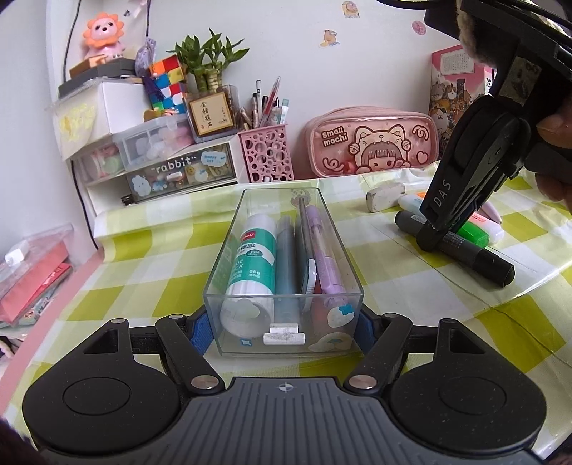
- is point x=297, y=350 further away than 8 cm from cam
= Yes
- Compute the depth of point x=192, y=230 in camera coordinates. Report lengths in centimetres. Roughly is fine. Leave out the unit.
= 32
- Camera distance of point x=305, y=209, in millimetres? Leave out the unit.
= 207
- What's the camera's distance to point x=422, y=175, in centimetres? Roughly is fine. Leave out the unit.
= 34
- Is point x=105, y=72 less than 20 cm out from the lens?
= No
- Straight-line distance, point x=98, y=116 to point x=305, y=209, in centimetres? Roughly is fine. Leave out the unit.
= 26
